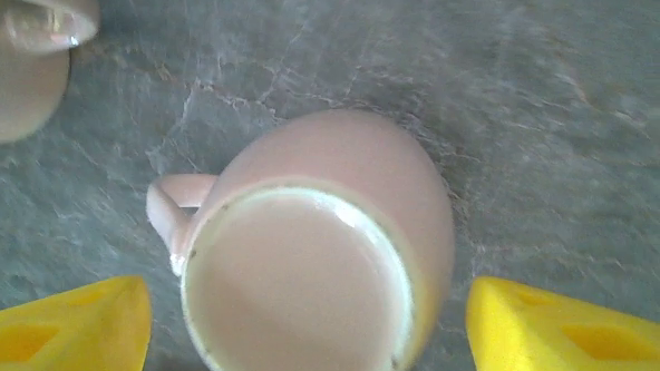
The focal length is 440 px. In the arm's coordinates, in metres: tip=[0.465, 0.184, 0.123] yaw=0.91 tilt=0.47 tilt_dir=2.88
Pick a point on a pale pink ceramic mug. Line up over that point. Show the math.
Pale pink ceramic mug: at (314, 250)
Going straight down, the gripper lands at: (309, 298)
Error right in the picture ~ 0.002 m
Error up in the picture ~ 0.010 m
Picture right, in the arm's axes = (cos(yaw), sin(yaw)) = (cos(0.91), sin(0.91)) = (0.614, 0.790)
Picture up, in the arm's axes = (-sin(yaw), cos(yaw)) = (-0.790, 0.614)
Move = error right * picture right + error up * picture up = 0.002 * (0.614, 0.790) + 0.010 * (-0.790, 0.614) = (-0.007, 0.008) m
Target = tip + move = (0.465, 0.184) + (-0.007, 0.008) = (0.458, 0.192) m
Length of the move = sqrt((-0.007)**2 + 0.008**2) = 0.011 m
Lined up before moving (within 0.02 m)? 0.011 < 0.02, so yes
